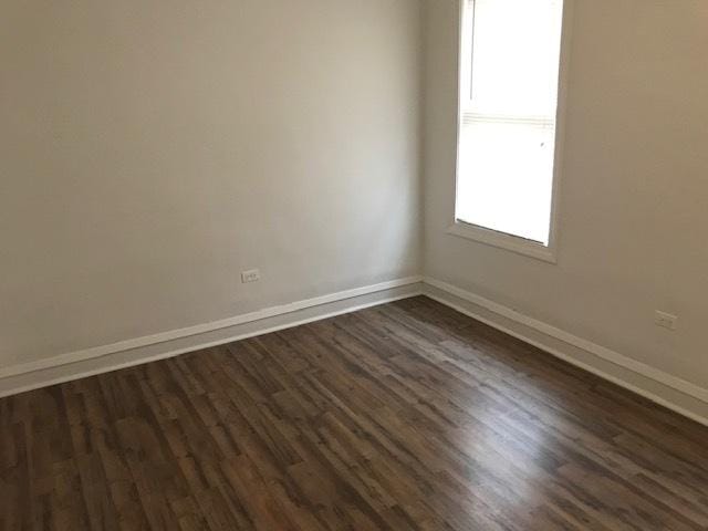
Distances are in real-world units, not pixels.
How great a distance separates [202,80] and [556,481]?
2.90 m

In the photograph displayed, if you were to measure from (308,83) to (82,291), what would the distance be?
1930mm

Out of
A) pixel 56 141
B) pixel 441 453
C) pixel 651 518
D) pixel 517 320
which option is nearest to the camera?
pixel 651 518

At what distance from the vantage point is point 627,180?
3.08 m

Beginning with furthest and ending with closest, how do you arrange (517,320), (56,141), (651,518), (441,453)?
1. (517,320)
2. (56,141)
3. (441,453)
4. (651,518)

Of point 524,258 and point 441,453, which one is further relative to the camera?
point 524,258

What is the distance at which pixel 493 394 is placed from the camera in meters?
3.22

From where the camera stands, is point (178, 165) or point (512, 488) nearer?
point (512, 488)

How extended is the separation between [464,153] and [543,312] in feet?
4.18

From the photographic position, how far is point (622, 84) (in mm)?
3008

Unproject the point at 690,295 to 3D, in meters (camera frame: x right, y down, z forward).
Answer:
(1.66, 0.15, 2.88)

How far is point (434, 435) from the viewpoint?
113 inches

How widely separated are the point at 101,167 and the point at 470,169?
243 cm

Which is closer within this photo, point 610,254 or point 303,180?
point 610,254

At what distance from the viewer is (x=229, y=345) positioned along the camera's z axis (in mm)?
3916

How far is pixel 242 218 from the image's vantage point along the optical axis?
152 inches

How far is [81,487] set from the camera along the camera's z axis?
8.44ft

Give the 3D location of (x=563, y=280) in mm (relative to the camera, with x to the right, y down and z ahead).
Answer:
(1266, 90, 3533)

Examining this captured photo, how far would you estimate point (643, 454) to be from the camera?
2.68 meters

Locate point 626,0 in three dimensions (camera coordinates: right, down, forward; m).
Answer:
(1.36, -1.32, 2.92)

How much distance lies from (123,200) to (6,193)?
1.95ft

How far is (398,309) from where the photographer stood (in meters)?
4.46

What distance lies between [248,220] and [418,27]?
1890mm
